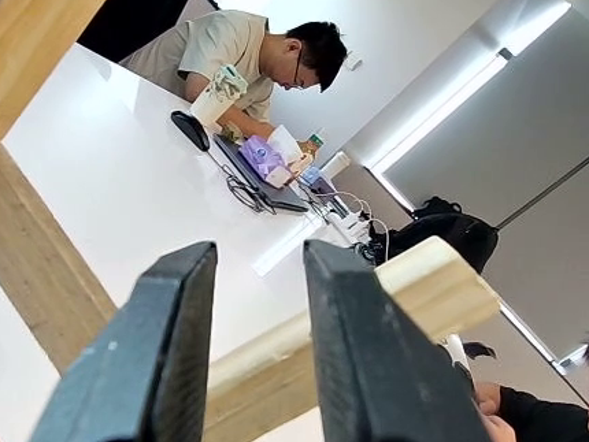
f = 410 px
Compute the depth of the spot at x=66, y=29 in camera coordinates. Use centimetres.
roughly 14.0 cm
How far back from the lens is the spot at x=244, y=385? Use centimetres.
roughly 10.5 cm
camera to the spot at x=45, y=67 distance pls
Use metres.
roughly 0.143 m
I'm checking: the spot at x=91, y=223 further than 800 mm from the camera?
nope
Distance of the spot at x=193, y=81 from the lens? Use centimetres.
roughly 111.5 cm
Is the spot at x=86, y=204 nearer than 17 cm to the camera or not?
nope
